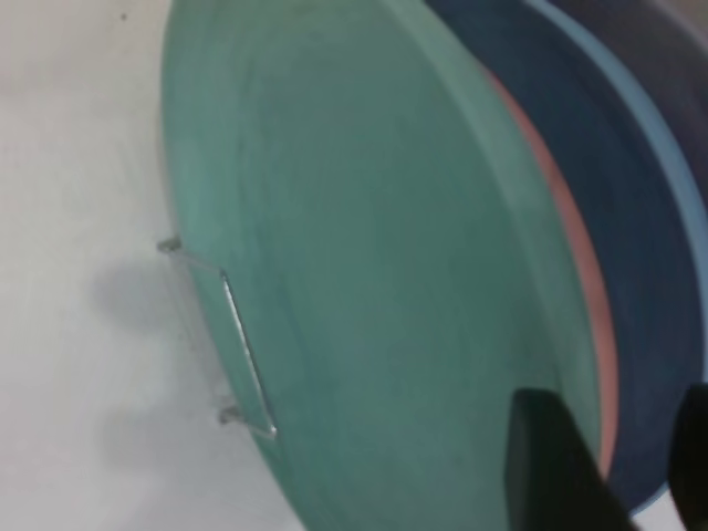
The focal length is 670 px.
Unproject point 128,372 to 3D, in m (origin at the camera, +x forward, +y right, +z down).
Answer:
(0.314, -0.101, 0.047)

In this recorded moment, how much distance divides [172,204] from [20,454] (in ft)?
0.424

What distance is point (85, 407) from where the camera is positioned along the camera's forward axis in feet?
1.005

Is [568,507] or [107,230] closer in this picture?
[568,507]

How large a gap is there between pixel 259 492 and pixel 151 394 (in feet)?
0.241

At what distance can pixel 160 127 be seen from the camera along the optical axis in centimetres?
32.2

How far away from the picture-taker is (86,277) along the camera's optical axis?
308mm

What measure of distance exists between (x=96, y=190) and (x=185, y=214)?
0.141 ft

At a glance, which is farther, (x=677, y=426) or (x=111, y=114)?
(x=111, y=114)

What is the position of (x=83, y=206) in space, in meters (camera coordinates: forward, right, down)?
(0.308, -0.120, -0.030)

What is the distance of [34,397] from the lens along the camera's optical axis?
11.76 inches

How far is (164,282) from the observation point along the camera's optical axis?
32.1 centimetres

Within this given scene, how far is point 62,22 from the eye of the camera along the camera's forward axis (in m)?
0.307

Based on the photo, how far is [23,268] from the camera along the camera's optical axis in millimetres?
298

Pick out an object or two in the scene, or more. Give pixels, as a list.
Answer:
- green plate (365, 278)
- salmon-pink plate (594, 290)

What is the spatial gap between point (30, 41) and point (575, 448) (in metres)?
0.296

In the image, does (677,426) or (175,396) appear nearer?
(677,426)

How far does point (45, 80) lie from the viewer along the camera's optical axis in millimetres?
304
